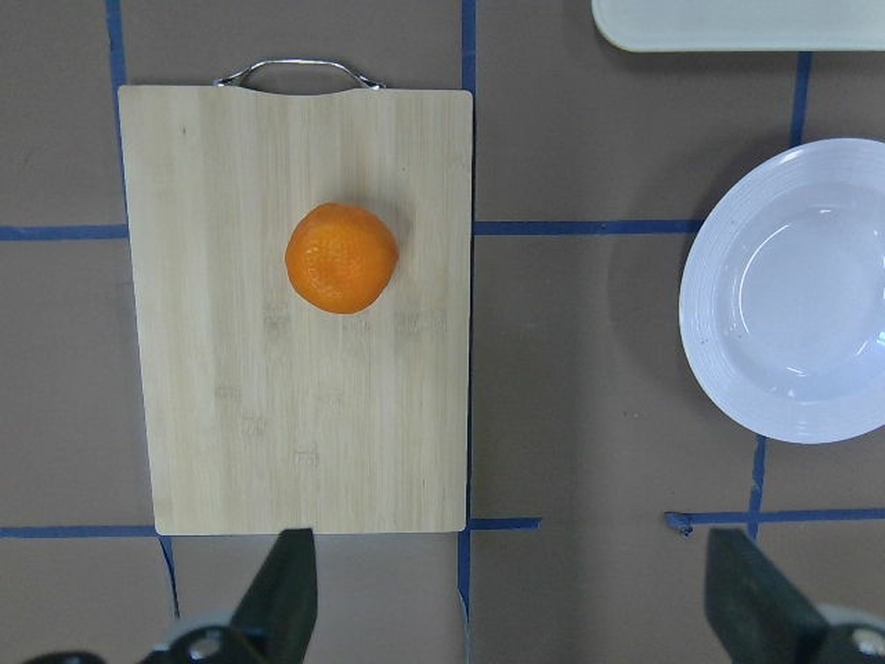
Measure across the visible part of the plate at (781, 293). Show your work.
Real span ≈ 20.9 cm
Opposite edges: (781, 154), (781, 439)
Apparent span = 439 - 154 = 285 px
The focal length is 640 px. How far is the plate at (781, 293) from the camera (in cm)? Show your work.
Distance from the camera = focal length * real span / apparent span = 640 * 20.9 / 285 = 46.9 cm
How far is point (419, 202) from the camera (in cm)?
46.0
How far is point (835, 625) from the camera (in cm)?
10.9
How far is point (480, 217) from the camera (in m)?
0.472
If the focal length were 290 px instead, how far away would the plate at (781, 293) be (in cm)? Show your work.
Distance from the camera = focal length * real span / apparent span = 290 * 20.9 / 285 = 21.3 cm
